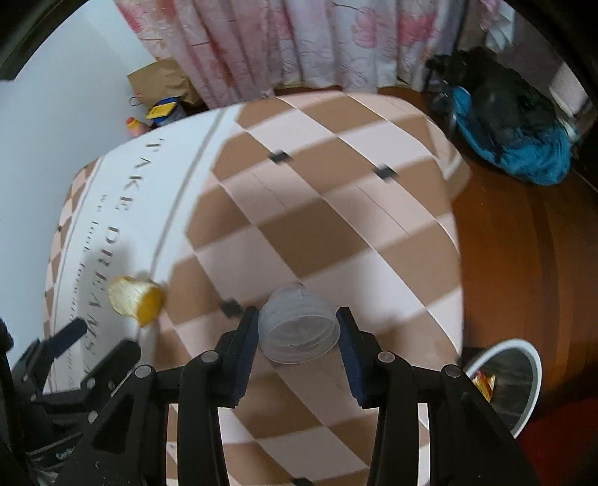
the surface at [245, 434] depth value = 12 cm.
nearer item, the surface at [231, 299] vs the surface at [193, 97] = The surface at [231, 299].
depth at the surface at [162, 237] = 17 cm.
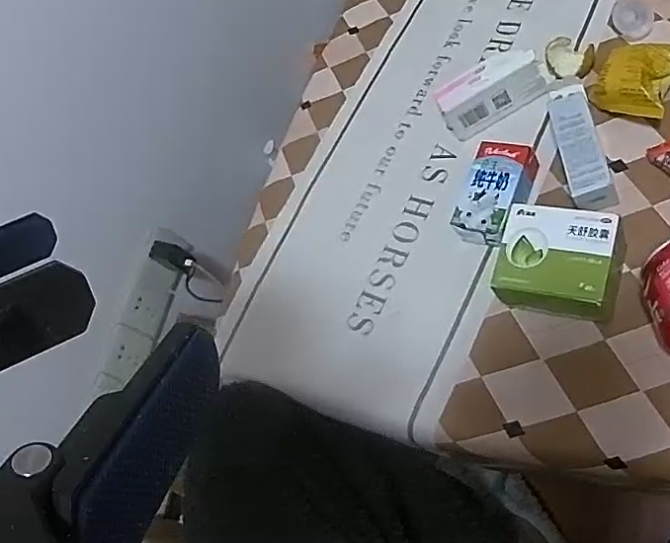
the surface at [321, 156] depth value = 66 cm.
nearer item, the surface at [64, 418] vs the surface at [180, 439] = The surface at [180, 439].
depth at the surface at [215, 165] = 109 cm.
